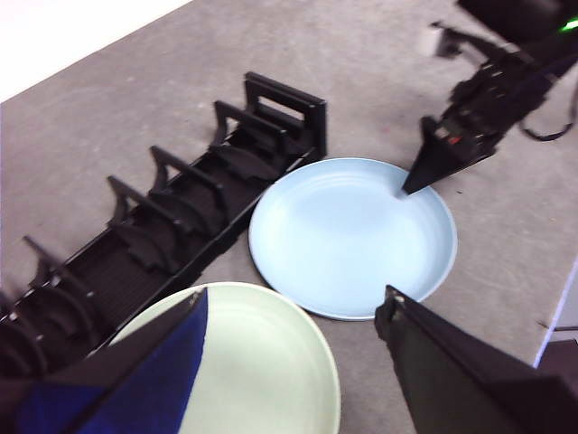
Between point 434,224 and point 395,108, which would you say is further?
point 395,108

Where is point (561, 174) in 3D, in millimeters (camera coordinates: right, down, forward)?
(297, -49, 461)

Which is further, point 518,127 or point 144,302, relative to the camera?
point 518,127

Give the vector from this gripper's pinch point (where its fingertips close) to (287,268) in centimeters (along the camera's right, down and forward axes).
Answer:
(-0.8, 2.5, 27.7)

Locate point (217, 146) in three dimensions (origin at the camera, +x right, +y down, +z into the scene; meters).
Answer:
(-0.094, -0.084, 0.488)

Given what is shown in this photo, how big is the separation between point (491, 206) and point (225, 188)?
29.3 centimetres

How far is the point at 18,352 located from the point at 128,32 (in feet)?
2.002

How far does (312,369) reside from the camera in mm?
341

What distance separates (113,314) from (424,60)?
1.786 ft

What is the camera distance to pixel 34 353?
349mm

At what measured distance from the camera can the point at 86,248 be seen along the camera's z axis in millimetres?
423

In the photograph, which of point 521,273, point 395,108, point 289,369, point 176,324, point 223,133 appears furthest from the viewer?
point 395,108

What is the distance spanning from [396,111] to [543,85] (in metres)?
0.226

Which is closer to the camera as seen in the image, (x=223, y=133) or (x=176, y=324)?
(x=176, y=324)

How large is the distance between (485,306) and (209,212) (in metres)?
0.284

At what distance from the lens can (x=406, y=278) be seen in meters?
0.394

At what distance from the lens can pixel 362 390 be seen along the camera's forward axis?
33.5 centimetres

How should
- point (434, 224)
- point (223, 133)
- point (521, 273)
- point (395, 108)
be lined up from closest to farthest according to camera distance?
point (521, 273) < point (434, 224) < point (223, 133) < point (395, 108)

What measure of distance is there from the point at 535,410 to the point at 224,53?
699 millimetres

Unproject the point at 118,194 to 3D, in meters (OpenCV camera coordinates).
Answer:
(-0.182, -0.023, 0.423)

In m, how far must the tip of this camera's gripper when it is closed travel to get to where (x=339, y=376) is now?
0.240

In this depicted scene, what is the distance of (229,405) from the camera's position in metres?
0.335

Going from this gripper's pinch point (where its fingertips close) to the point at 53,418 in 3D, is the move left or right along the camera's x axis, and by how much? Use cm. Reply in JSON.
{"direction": "left", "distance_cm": 3.6}

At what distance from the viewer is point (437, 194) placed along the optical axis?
1.430 feet

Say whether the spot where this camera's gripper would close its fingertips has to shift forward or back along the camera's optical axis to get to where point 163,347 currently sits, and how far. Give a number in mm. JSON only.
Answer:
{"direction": "back", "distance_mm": 37}

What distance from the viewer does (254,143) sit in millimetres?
492

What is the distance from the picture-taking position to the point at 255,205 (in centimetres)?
45.2
